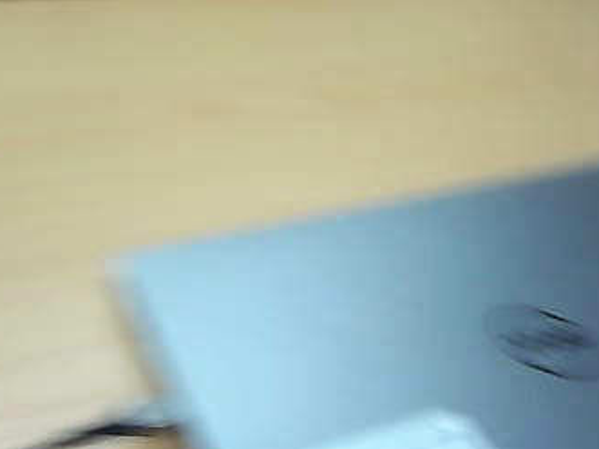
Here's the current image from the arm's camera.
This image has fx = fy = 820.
From the viewpoint of this photo, pixel 460,189 is 0.454 metres away.
The camera is separated from pixel 91,64 by 0.587 metres.
Straight-line distance, pixel 304,382 to pixel 91,64: 0.348 metres.
The distance between the lens and pixel 304,382 is 0.328 metres.
Looking at pixel 482,17 and pixel 500,422, the camera sits closer to pixel 500,422.
